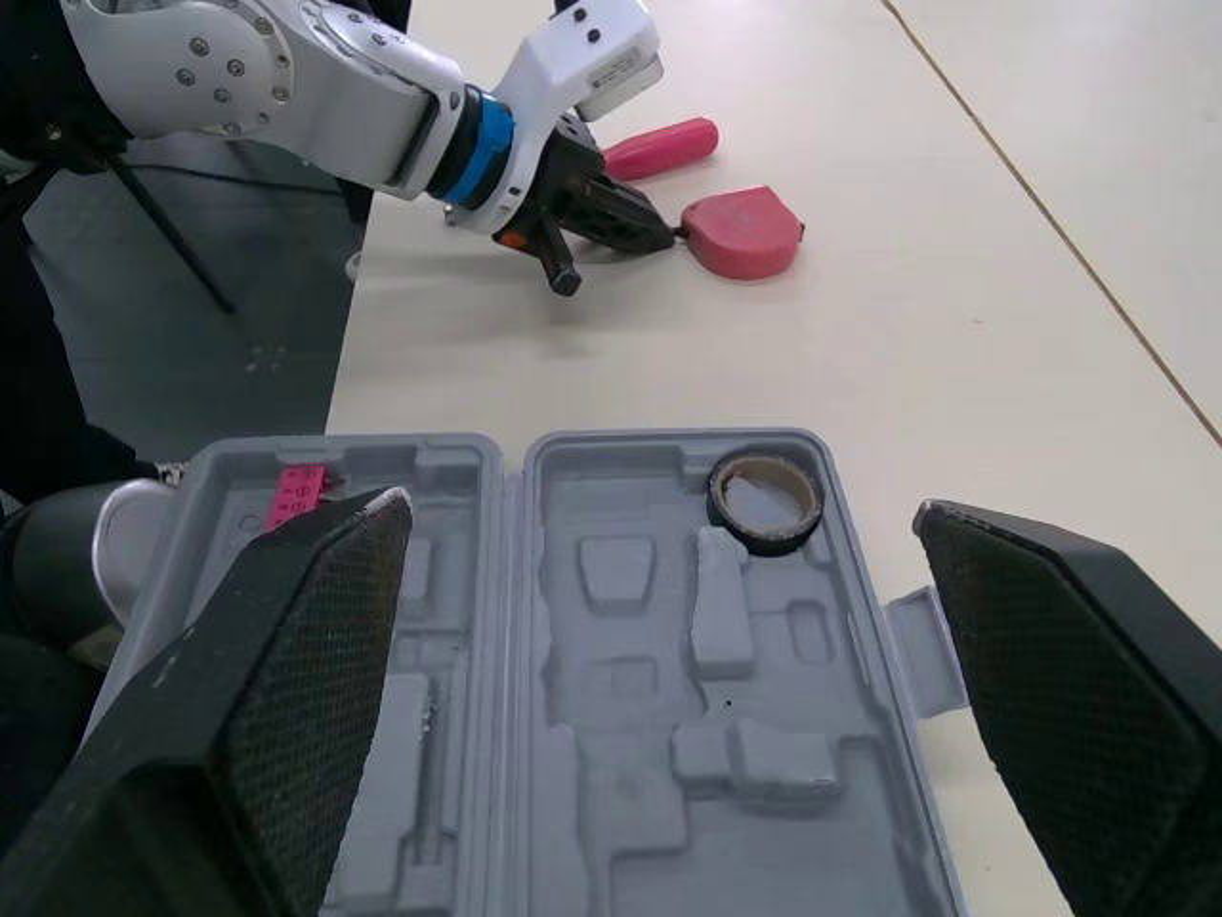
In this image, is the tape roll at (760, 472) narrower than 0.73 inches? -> No
